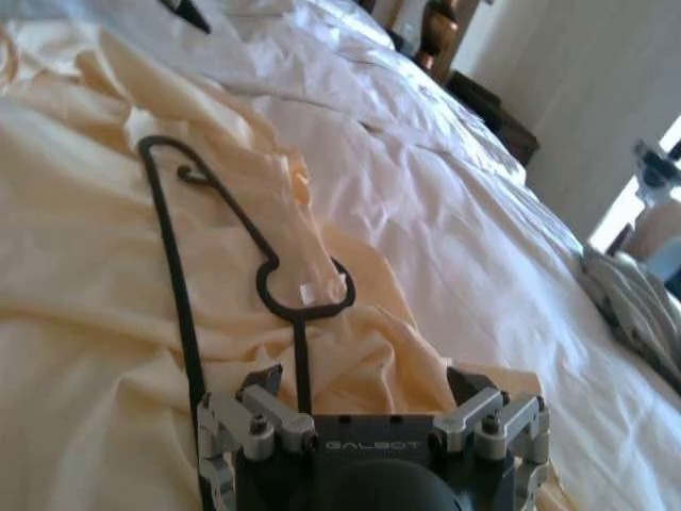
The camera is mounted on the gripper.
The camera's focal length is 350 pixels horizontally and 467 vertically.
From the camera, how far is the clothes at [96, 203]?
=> 11.0 in
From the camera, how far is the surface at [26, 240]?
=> 9.1 in
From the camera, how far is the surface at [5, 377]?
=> 7.1 in
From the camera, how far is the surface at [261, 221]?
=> 14.2 in
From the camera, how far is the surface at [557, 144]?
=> 112.0 in
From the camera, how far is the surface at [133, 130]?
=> 13.8 in
